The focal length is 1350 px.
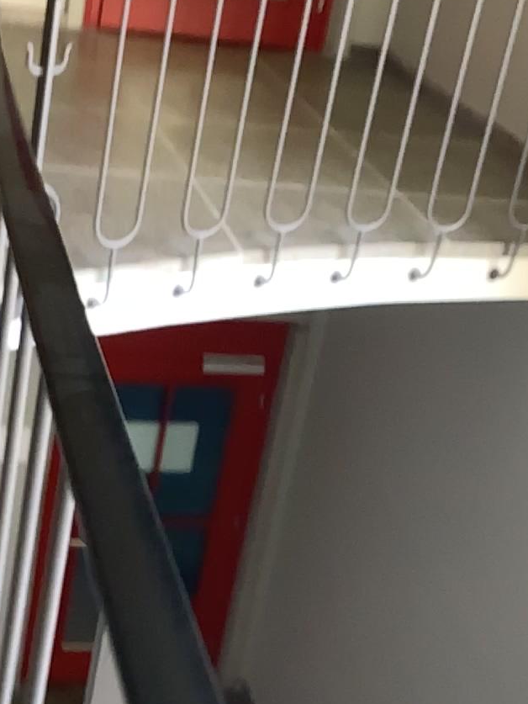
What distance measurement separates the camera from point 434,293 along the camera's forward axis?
14.1 ft

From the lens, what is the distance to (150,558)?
2.58ft

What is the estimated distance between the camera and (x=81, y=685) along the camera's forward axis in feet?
2.69

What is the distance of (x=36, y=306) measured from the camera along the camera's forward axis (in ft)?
3.66

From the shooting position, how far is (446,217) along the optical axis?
4.26 m

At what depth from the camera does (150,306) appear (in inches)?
149

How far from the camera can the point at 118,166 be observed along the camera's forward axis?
431 centimetres

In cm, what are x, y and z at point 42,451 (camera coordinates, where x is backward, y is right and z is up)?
(-110, -18, -8)

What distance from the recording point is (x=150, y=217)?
13.2 feet

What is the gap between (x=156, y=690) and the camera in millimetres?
675
